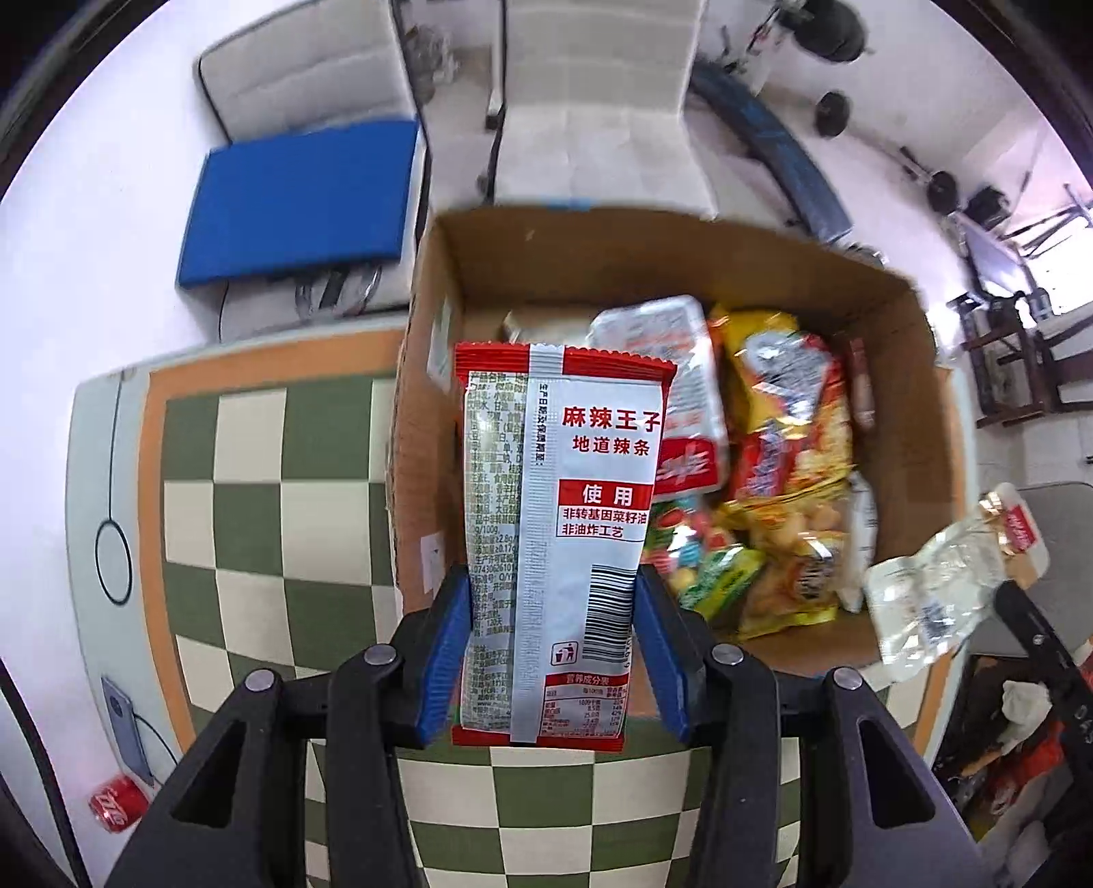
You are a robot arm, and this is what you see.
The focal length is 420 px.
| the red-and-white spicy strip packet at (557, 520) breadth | 4.5 cm |
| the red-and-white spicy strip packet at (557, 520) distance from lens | 10.2 cm |
